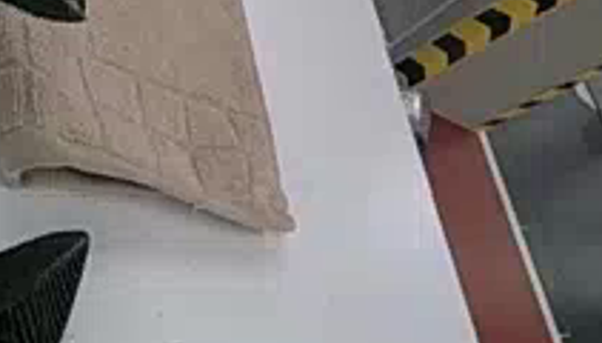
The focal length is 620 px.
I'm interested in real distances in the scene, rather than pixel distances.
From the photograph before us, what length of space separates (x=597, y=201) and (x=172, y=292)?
493.1 cm

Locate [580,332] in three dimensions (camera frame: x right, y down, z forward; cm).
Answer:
(138.2, 79.3, 309.5)

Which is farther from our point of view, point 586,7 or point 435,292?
point 586,7

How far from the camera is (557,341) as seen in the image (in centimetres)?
282.3

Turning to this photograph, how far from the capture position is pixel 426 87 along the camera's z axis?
2.582m

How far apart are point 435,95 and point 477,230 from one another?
0.602 m

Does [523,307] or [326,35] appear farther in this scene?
[523,307]

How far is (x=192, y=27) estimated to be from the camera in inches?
13.66

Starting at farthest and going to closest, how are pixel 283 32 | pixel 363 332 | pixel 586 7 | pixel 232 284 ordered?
1. pixel 586 7
2. pixel 283 32
3. pixel 363 332
4. pixel 232 284

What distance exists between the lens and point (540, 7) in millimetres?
2165

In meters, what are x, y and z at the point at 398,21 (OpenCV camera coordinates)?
(0.397, -0.616, 2.497)

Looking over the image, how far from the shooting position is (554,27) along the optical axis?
2.321m

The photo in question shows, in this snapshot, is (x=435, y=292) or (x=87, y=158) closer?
(x=87, y=158)

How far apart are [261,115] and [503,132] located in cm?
340.9

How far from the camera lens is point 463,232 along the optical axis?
253.1 cm

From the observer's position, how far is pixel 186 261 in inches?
11.32

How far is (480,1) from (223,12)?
209.3cm

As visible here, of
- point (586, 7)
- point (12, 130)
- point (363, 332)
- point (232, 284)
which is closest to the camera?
point (12, 130)

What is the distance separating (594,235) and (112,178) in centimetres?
439.3

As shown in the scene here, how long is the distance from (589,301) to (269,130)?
3.521 meters

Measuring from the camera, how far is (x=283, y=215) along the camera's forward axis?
343mm

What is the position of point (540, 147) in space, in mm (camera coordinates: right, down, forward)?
(1583, -164, 4061)

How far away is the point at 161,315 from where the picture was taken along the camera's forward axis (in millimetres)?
264
